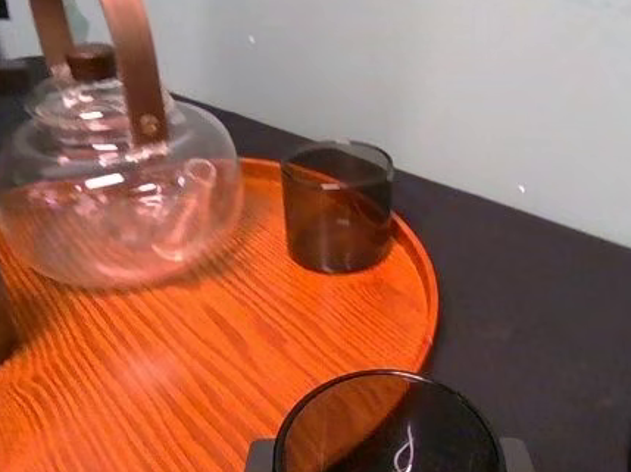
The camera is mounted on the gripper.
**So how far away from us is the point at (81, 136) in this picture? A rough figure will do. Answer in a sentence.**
The camera is 32 cm from the point at (81, 136).

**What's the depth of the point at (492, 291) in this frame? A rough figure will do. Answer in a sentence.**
The point at (492, 291) sits about 34 cm away.

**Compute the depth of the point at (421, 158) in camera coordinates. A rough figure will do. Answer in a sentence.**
That's 50 cm.

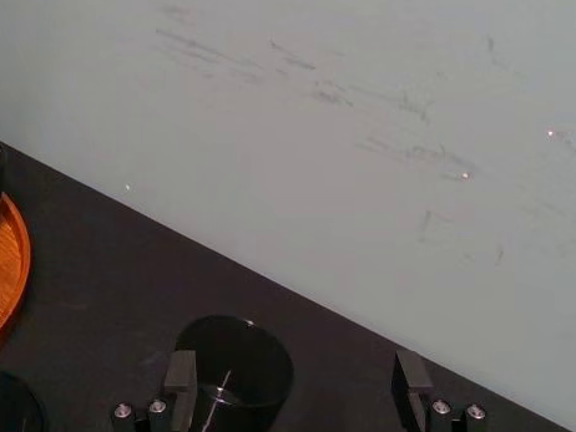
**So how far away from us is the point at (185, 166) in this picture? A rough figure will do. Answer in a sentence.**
The camera is 45 cm from the point at (185, 166).

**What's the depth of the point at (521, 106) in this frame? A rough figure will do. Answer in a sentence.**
The point at (521, 106) sits about 36 cm away.

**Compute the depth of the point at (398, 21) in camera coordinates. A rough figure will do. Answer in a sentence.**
That's 36 cm.

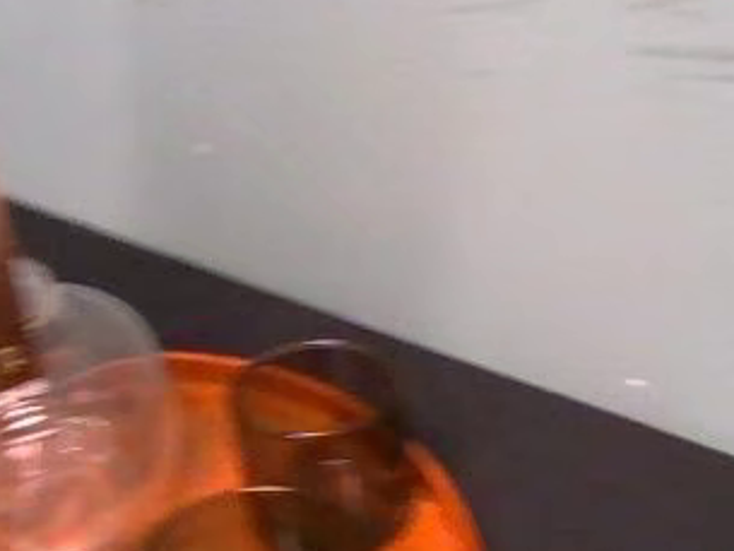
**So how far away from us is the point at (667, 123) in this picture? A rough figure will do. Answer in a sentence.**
The camera is 39 cm from the point at (667, 123).

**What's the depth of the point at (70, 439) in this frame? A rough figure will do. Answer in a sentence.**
The point at (70, 439) sits about 33 cm away.

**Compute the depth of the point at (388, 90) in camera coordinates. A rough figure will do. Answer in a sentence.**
That's 48 cm.

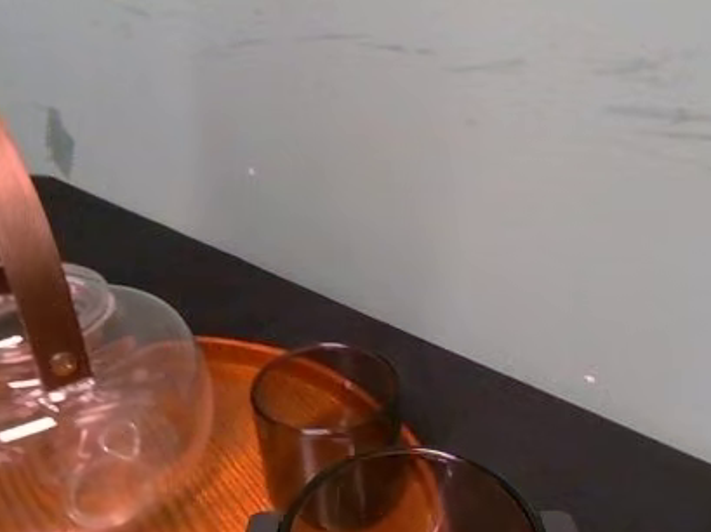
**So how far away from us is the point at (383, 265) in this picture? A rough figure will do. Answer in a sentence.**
The camera is 48 cm from the point at (383, 265).

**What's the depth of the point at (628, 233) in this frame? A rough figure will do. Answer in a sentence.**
The point at (628, 233) sits about 34 cm away.

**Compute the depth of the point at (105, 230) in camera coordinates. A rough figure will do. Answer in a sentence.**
That's 69 cm.

